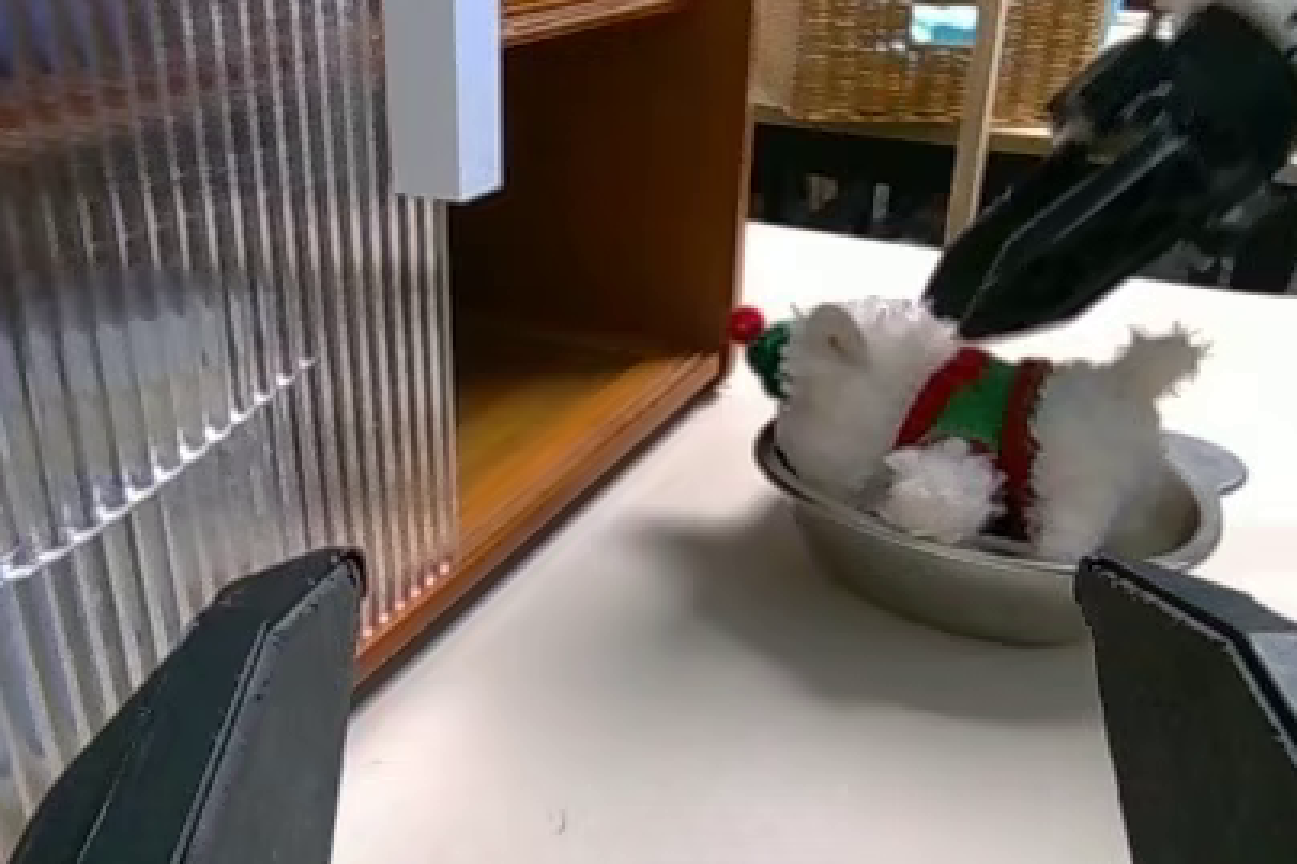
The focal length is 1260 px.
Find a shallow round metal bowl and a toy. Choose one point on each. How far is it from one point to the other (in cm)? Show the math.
Shallow round metal bowl: pixel (987, 592), depth ≈ 37.1 cm
Toy: pixel (945, 438), depth ≈ 38.1 cm
Difference in the image plane ≈ 4.7 cm
Depth difference = 38.1 - 37.1 = 1.0 cm
Straight-line distance = √(difference in the image plane² + depth difference²) = √(4.7² + 1.0²) = 4.8 cm
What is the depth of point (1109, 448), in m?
0.376
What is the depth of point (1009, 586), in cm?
36.8
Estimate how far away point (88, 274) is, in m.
0.235
